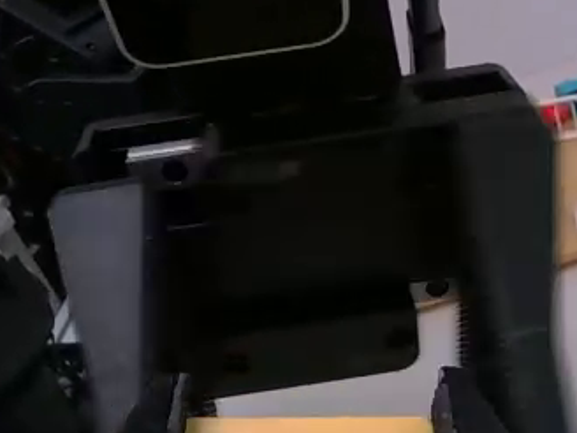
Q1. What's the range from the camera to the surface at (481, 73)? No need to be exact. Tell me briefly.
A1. 15 centimeters or so.

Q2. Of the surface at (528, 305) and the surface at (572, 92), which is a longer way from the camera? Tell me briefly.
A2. the surface at (572, 92)

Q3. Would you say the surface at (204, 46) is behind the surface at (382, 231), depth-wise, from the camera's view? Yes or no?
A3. no

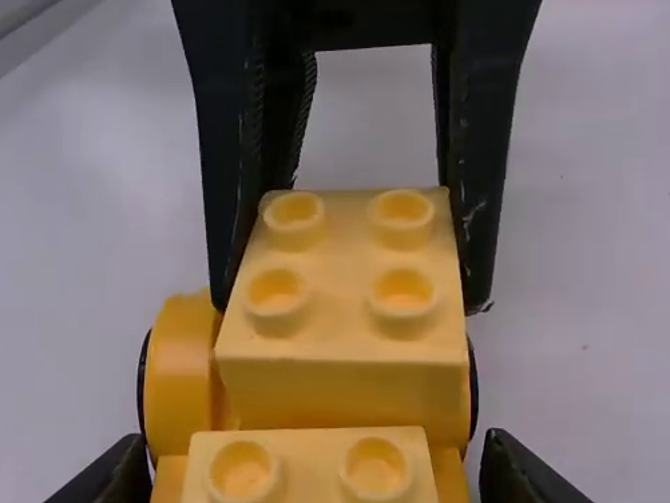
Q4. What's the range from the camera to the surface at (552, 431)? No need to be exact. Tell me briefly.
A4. 11 centimeters or so.

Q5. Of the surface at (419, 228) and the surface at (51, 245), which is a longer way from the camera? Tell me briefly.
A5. the surface at (51, 245)

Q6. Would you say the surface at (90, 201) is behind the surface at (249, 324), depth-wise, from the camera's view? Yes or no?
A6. yes

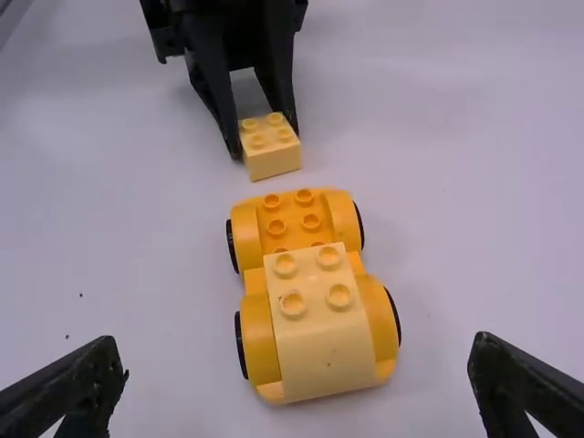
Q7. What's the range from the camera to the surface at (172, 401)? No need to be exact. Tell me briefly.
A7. 14 centimeters or so.

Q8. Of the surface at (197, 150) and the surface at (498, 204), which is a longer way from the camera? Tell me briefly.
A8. the surface at (197, 150)

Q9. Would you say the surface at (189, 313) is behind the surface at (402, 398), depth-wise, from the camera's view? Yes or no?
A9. yes

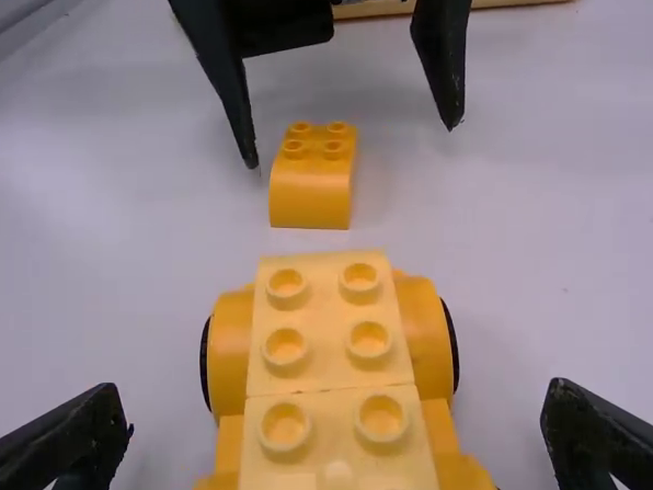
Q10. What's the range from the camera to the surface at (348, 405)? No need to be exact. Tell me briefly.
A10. 8 centimeters or so.

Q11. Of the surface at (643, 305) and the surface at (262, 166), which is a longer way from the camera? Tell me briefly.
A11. the surface at (262, 166)

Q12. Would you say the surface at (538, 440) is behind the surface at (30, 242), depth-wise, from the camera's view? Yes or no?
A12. no

